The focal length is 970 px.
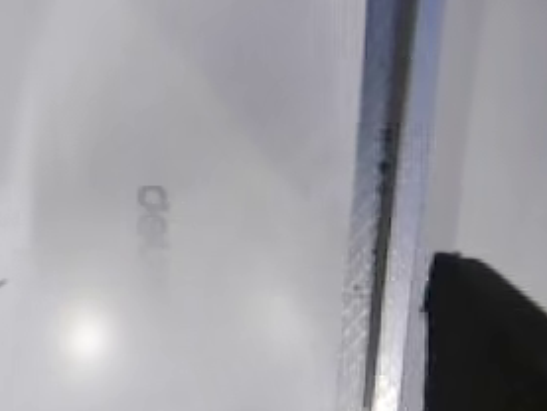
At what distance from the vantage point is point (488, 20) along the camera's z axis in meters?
0.188

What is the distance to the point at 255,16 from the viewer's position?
156 millimetres

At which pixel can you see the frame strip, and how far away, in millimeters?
[393, 78], 189 millimeters

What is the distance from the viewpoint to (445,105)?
19.4 cm

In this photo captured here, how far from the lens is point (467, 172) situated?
20.1 centimetres

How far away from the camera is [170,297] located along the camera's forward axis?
0.573 ft

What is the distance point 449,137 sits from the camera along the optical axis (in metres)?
0.198

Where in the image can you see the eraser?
(147, 36)

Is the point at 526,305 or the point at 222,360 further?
the point at 222,360

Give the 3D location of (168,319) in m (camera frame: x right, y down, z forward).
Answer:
(-0.019, 0.020, 0.177)

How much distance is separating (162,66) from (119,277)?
0.040 meters

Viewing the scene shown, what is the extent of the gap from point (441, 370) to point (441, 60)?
0.288 ft

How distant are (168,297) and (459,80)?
0.071 metres

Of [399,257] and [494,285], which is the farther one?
[399,257]

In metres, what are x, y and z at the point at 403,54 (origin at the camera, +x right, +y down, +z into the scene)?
(0.025, -0.029, 0.187)

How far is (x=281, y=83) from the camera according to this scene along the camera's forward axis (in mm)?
161

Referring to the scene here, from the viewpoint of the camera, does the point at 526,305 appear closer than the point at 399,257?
Yes

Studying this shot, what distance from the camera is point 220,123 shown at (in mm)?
163

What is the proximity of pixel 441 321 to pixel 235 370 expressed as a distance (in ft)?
0.242
